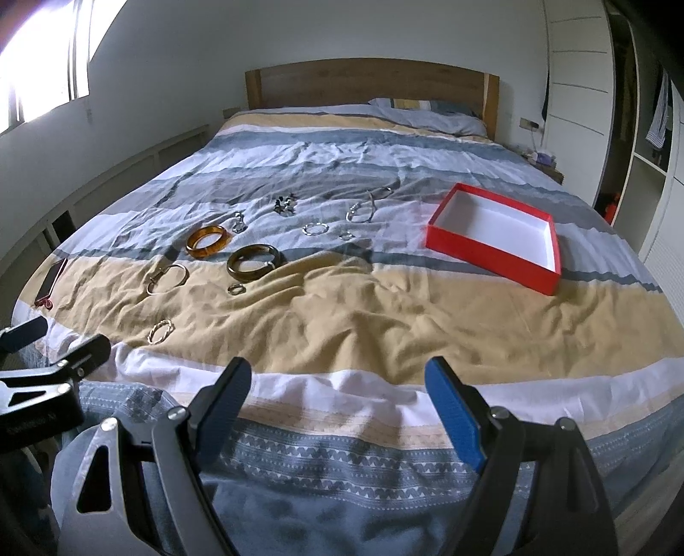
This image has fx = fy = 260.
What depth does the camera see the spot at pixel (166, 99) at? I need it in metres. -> 1.198 metres.
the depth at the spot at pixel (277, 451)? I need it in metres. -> 0.159 metres.
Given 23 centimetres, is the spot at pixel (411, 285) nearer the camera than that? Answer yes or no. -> No.
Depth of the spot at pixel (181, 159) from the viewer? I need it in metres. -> 1.601 metres.
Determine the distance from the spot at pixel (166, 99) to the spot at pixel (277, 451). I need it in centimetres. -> 215.1 centimetres.
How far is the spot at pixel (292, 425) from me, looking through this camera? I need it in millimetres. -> 176 millimetres.
